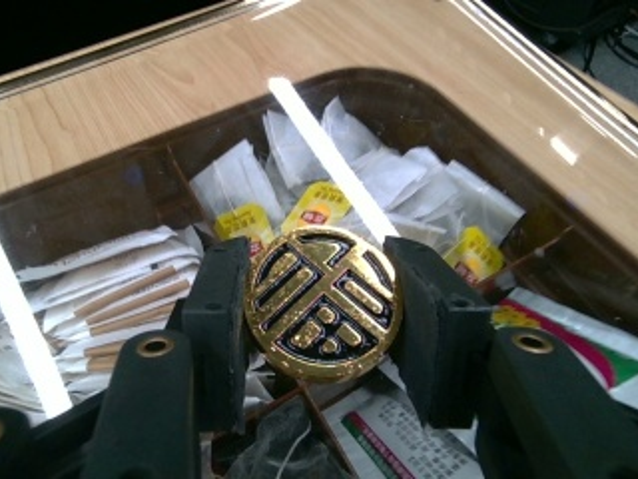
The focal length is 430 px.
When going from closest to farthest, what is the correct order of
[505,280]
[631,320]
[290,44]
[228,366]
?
[228,366] < [631,320] < [505,280] < [290,44]

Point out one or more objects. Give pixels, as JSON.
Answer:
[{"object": "transparent lid", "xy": [14, 290]}]

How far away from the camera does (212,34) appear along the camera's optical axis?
34.8 centimetres

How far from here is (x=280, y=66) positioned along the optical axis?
32.6 centimetres

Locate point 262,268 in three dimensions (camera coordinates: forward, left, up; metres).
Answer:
(0.098, 0.013, -0.007)

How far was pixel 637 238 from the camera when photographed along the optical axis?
0.25 m

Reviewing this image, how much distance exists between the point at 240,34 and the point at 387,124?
0.601 ft

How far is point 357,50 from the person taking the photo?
1.120ft

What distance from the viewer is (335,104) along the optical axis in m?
0.23

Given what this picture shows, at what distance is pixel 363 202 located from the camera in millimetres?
185

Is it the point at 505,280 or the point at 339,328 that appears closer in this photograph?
the point at 339,328

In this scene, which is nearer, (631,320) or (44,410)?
(44,410)

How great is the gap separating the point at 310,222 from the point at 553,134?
0.20 meters

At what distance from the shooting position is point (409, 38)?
353 mm

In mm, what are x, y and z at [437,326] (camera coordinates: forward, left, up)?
(75, -20, -15)

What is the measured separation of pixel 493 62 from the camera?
33.9 centimetres

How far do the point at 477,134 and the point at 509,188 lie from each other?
0.03 m

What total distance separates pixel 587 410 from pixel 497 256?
0.15 meters
